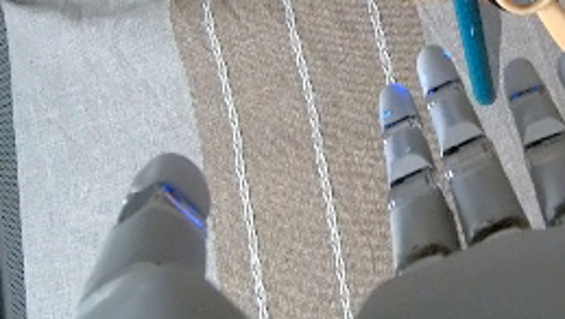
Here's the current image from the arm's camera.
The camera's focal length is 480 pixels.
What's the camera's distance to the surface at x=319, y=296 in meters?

0.617m

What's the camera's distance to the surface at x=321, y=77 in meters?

0.619m

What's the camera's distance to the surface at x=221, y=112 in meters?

0.682m

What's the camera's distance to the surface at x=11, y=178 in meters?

1.655m

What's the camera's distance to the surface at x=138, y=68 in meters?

0.735m

